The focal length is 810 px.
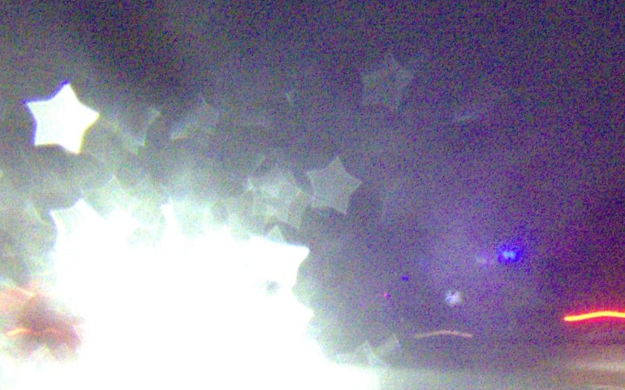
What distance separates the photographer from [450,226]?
242ft

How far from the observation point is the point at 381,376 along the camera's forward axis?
56.5 ft

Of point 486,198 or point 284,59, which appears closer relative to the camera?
point 284,59

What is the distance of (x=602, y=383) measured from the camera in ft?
35.1

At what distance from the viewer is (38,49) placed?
1.34m

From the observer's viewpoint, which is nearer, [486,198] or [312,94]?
[312,94]

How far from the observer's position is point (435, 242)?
2973 inches

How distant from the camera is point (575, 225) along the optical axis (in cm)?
6125

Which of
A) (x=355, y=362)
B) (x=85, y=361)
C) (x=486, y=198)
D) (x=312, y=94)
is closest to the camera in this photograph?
(x=312, y=94)

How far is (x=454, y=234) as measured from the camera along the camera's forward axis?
244 ft

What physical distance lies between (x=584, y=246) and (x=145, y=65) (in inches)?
2339

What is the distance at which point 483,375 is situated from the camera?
1565 cm

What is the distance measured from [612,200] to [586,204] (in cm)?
224

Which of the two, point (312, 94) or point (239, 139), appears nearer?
point (312, 94)

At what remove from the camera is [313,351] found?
19.0 m

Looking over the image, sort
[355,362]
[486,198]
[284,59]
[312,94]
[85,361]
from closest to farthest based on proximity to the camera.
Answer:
1. [312,94]
2. [284,59]
3. [85,361]
4. [355,362]
5. [486,198]

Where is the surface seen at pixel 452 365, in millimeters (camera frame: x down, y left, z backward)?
(3382, -2878, -16267)

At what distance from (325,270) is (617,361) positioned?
4729cm

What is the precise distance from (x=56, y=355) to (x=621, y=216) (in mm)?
49928

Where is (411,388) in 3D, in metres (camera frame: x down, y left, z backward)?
(3.52, -1.86, -14.86)

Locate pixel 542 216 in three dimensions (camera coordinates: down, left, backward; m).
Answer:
(1.32, -14.59, -51.31)

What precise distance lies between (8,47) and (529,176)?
81129 millimetres

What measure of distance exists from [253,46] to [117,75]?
245 mm
